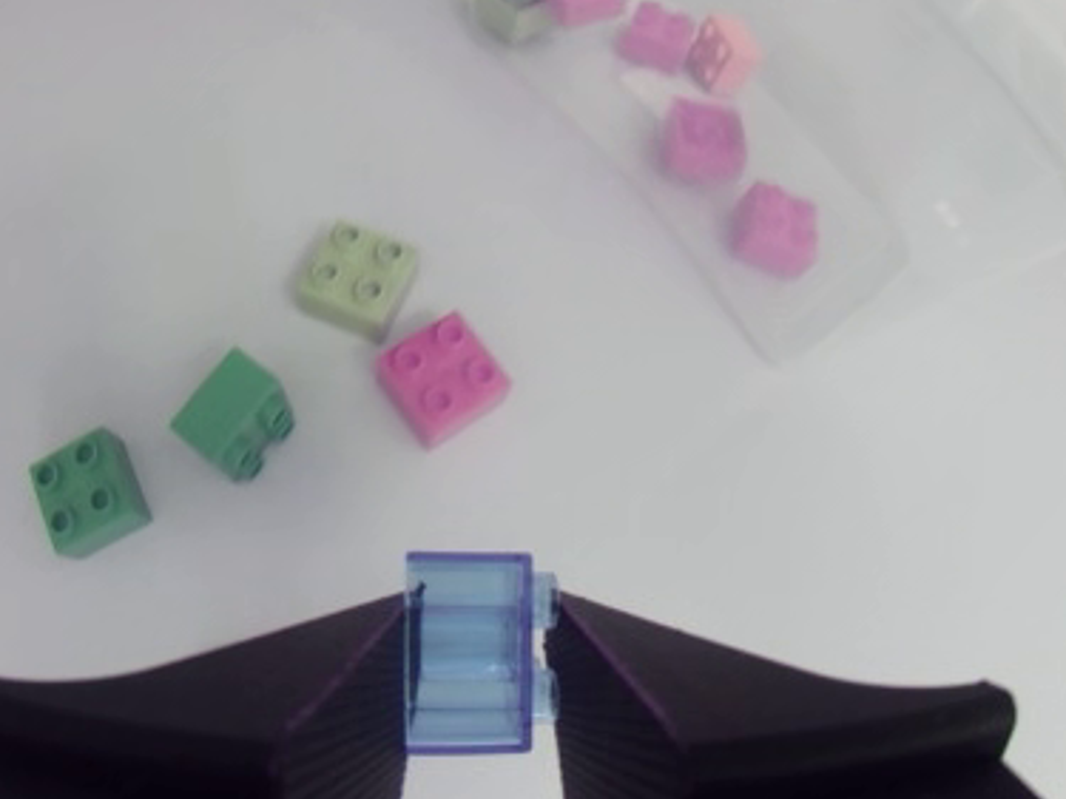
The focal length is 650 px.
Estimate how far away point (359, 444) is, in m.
0.21
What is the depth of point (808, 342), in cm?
25.3
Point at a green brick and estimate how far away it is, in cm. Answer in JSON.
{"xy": [83, 481], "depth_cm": 17.4}
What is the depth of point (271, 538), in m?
0.20
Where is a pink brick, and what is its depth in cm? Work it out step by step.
Pixel: (444, 382)
Opposite edges: (414, 336), (470, 421)
Apparent size = sqrt((470 - 414)^2 + (421 - 336)^2) = 102 px
Actual size: about 3.3 cm
Depth = focal length * actual size / apparent size = 650 * 3.3 / 102 = 21.0 cm
